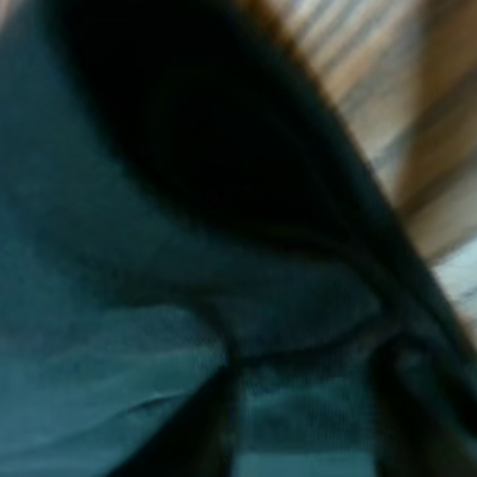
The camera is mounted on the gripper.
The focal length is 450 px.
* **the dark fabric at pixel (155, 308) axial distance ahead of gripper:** 0.6 centimeters
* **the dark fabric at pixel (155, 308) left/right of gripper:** left
